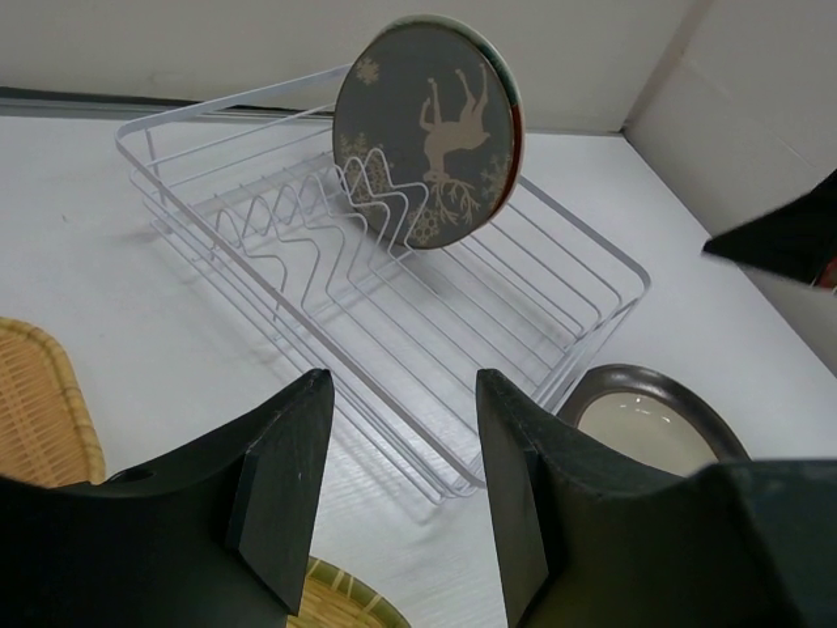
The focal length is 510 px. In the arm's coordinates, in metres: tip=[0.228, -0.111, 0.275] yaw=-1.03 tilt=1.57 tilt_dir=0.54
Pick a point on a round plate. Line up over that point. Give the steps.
Round plate: pixel (423, 98)
Spot straight below the gripper: (300, 584)
Offset right in the picture ≈ 0.043 m
Offset up in the picture ≈ 0.396 m
Picture right, in the arm's axes = (cos(yaw), sin(yaw)) = (cos(-1.03), sin(-1.03)) = (0.515, -0.857)
Picture up, in the arm's axes = (-sin(yaw), cos(yaw)) = (0.857, 0.515)
Move = offset right × picture right + offset up × picture up = 0.043 × (0.515, -0.857) + 0.396 × (0.857, 0.515) = (0.362, 0.167) m
New position = tip + move = (0.228, -0.111) + (0.362, 0.167) = (0.590, 0.056) m
Distance to move = √(0.362² + 0.167²) = 0.399 m
Lined up to begin with (within 0.02 m)? 0.399 ≥ 0.02, so no
